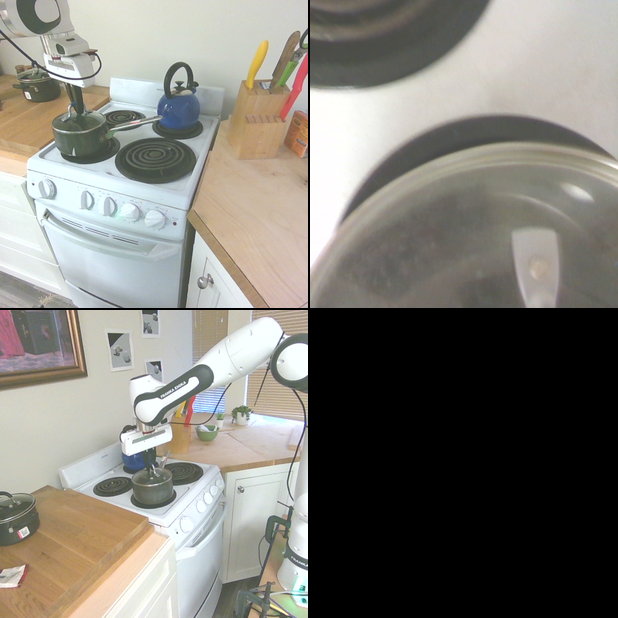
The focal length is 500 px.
What's the camera depth reading for the point at (373, 124)? -> 0.282 metres.
What's the camera depth reading for the point at (517, 19)? -> 0.298 metres.
What's the camera depth reading for the point at (545, 46)? -> 0.298 metres.
What's the camera depth reading for the point at (564, 135)? -> 0.281 metres.
What's the camera depth reading for the point at (418, 115)? -> 0.285 metres.
What's the camera depth reading for the point at (396, 100)? -> 0.285 metres.
I'd like to know the distance between the point at (396, 100) and the point at (545, 46). -> 0.093 metres.
How far apart are the point at (418, 115) and the point at (373, 124) in real space, point to point? -> 0.026 metres.
